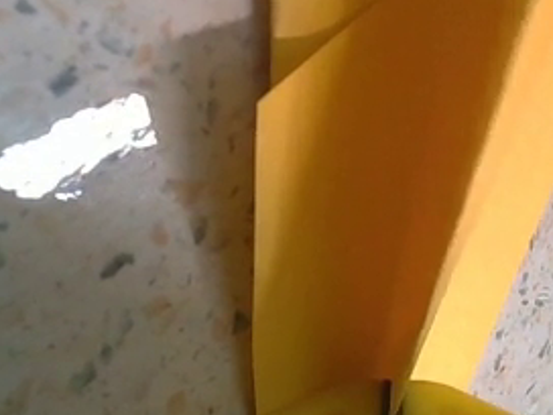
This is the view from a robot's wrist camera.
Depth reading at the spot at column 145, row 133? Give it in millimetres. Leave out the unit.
63
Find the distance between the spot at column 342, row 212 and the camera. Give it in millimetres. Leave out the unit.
81
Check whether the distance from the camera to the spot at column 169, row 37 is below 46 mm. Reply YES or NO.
NO
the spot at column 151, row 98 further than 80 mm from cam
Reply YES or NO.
NO
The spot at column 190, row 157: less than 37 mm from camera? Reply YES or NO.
NO
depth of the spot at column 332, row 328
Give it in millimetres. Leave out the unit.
87
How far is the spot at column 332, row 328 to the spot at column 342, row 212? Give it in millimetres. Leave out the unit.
14
